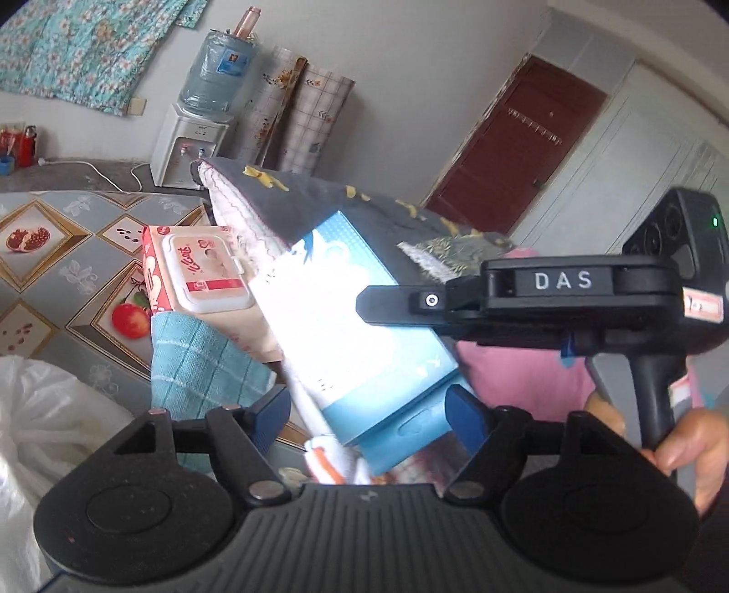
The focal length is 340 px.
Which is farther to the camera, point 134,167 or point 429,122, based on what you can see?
point 429,122

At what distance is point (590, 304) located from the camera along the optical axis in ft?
0.326

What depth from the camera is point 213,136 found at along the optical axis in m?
1.253

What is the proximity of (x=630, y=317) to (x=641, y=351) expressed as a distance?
37 mm

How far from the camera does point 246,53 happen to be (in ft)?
3.448

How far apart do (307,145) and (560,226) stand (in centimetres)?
176.1

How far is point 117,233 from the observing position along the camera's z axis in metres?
0.344

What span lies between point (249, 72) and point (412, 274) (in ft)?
4.467

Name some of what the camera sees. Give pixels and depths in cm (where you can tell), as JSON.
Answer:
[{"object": "pink wet-wipe pack", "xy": [200, 273], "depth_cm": 30.7}, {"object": "white plastic bag", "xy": [41, 433]}, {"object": "fruit-patterned cover", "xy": [59, 255]}, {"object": "teal checked cloth", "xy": [200, 360], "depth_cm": 25.3}, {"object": "water dispenser", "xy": [191, 141]}]

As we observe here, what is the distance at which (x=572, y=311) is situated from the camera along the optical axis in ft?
0.349

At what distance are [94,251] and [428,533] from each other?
0.438m

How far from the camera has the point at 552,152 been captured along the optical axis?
2033 millimetres

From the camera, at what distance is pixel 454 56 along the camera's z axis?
68.78 inches

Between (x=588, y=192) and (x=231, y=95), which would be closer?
(x=231, y=95)

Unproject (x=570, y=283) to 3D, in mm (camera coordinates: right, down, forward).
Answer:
(69, -9, 103)

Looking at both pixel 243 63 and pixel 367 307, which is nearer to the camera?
pixel 367 307

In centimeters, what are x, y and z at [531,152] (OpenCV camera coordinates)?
(119.9, -116.8, 213.3)

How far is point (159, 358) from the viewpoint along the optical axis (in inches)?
9.33
